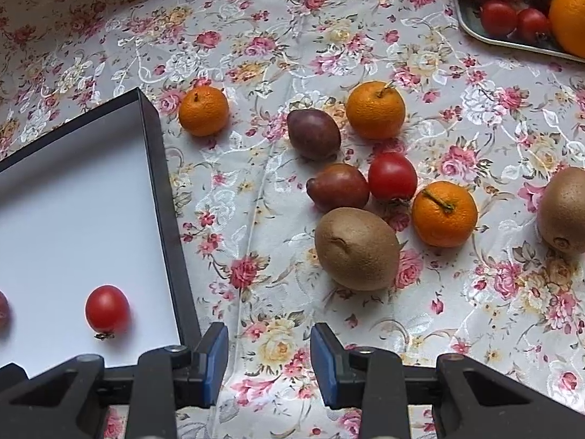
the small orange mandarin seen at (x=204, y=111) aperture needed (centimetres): 4.2
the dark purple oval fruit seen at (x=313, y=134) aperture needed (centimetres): 3.6
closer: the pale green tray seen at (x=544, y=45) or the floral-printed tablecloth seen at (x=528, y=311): floral-printed tablecloth
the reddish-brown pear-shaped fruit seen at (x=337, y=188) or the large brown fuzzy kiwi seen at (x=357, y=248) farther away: reddish-brown pear-shaped fruit
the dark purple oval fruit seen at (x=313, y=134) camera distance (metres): 0.268
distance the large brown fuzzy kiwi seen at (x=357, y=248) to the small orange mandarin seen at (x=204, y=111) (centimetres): 16.3
